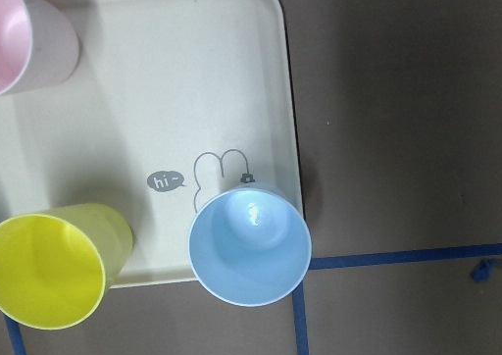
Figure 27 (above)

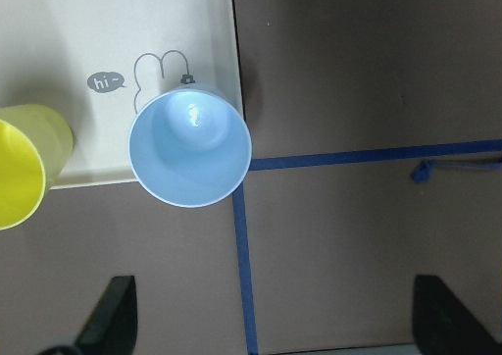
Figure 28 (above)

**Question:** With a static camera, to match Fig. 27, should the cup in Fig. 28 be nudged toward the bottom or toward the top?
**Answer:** toward the bottom

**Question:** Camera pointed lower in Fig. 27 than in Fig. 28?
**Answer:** no

